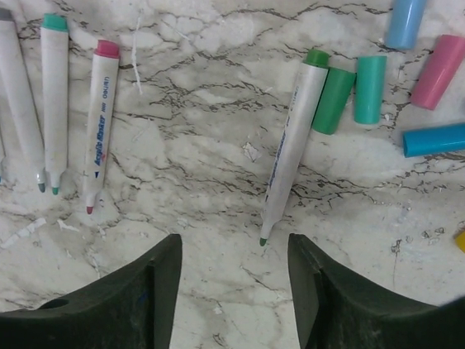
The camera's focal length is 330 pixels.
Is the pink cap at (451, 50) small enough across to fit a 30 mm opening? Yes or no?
yes

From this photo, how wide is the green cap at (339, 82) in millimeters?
12

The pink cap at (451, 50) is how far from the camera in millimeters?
136

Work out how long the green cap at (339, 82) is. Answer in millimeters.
30

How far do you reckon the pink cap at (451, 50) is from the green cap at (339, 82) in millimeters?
47

